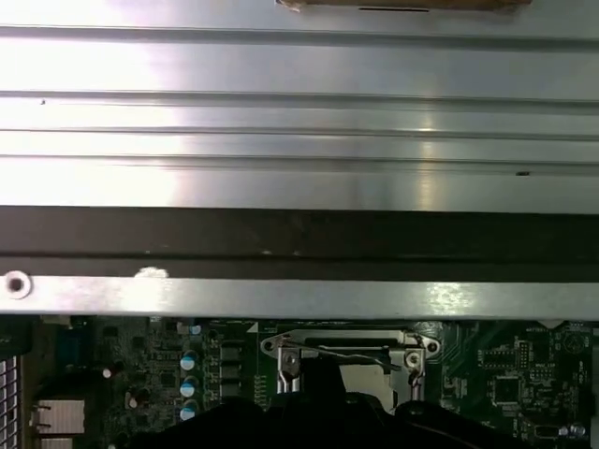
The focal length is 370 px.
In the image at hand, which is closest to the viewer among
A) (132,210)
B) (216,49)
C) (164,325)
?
(132,210)

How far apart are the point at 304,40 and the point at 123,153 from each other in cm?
13.7

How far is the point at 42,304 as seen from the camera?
6.3cm

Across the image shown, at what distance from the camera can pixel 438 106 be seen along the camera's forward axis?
0.24 meters

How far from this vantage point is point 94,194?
0.791 feet

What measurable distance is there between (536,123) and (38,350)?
1.050 feet

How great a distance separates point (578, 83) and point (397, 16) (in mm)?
126

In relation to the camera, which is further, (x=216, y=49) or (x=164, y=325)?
(x=216, y=49)

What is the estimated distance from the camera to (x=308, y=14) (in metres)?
0.23

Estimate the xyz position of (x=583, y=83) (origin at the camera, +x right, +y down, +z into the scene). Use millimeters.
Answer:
(185, -94, 238)

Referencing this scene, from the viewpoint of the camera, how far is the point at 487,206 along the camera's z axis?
241 mm

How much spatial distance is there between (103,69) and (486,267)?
0.25 metres

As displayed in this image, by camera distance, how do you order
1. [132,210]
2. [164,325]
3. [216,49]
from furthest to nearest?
[216,49]
[164,325]
[132,210]

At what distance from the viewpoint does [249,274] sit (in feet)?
0.20

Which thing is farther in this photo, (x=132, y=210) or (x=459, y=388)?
(x=459, y=388)

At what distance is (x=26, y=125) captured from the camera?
236mm

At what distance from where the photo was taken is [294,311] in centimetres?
6.3

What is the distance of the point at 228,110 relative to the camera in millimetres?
236

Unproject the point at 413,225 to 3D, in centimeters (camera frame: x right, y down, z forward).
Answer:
(1.9, 0.0, 6.2)

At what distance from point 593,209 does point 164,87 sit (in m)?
0.29

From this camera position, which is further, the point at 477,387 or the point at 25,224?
the point at 477,387

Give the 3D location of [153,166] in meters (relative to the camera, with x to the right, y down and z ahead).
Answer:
(-0.094, -0.040, 0.242)

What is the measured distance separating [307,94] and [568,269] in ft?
0.65
